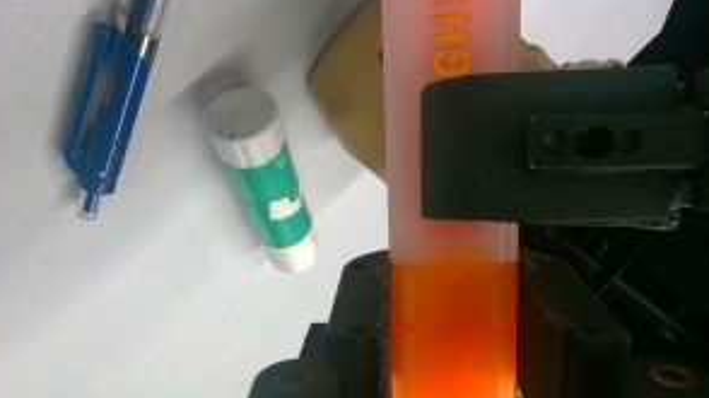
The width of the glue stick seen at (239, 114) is 2.3 cm.
